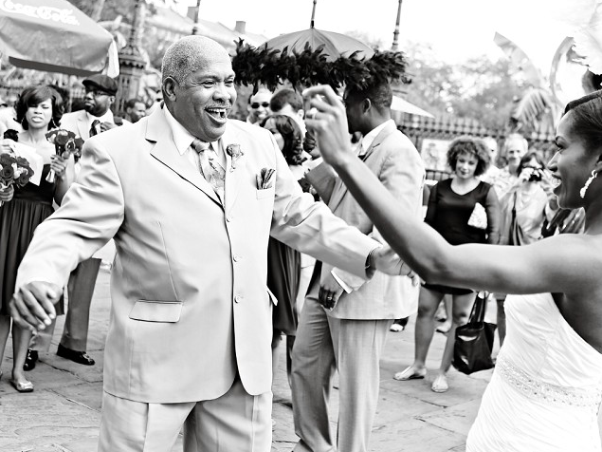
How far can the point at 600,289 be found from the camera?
209cm

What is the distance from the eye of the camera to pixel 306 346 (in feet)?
15.0

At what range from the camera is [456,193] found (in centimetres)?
679

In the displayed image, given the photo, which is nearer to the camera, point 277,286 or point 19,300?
point 19,300

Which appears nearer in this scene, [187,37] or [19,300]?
[19,300]

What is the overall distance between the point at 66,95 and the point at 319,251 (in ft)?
53.3

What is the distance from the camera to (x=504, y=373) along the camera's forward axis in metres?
2.42

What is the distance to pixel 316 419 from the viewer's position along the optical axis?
4.57 m

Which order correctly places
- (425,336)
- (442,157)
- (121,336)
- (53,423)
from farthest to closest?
(442,157) > (425,336) > (53,423) > (121,336)

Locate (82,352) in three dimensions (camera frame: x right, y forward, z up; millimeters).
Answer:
(-1737, 6415, -1009)

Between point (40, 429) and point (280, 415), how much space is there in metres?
1.60

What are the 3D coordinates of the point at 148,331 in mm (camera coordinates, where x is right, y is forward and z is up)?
(-537, 2828, -373)

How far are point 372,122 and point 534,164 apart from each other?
11.8ft

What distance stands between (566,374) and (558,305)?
0.72ft

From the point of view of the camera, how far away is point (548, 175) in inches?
280

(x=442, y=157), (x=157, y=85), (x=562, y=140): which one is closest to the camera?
(x=562, y=140)

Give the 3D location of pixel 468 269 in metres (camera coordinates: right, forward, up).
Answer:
(0.40, 1.90, -0.10)

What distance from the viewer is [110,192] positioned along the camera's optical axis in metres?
2.82

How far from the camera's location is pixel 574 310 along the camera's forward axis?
2159 millimetres

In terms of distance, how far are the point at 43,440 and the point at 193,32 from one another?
40.4 feet

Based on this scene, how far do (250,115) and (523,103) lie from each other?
1647 cm

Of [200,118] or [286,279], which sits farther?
[286,279]

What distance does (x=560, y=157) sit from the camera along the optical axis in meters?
2.27
